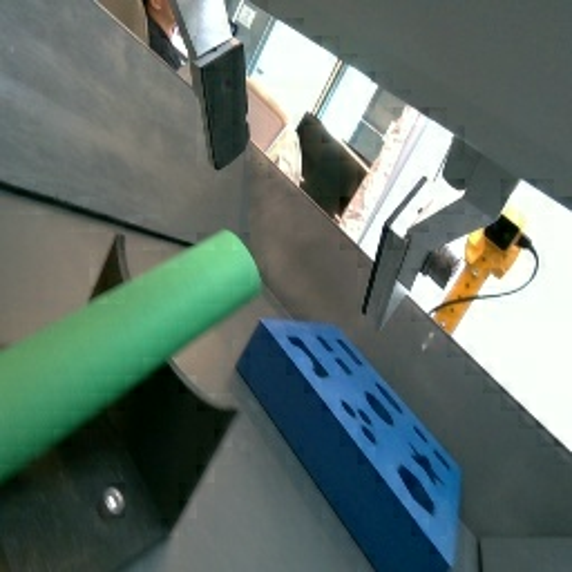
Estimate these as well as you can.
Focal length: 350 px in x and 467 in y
How much further from the lens than pixel <77, 485> is pixel <101, 258>? Roughly is fine.
17 centimeters

Check which of pixel <25, 311> and pixel <392, 515> is farther from the camera.
pixel <392, 515>

What distance separates pixel <360, 488> from the camera? Roughly is fine.
30 centimeters

pixel <182, 103> further than 110 centimeters from cam
(yes/no)
no

Give an estimate of the distance between pixel <25, 311> and pixel <258, 427>. Roughly is fine.
20 centimeters

Checking: how far is pixel <258, 427> from my camera right now? Roughly is fine.
33 centimeters

How far does pixel <77, 485> sit from pixel <360, 488>? Roughly is fine.
22 centimeters

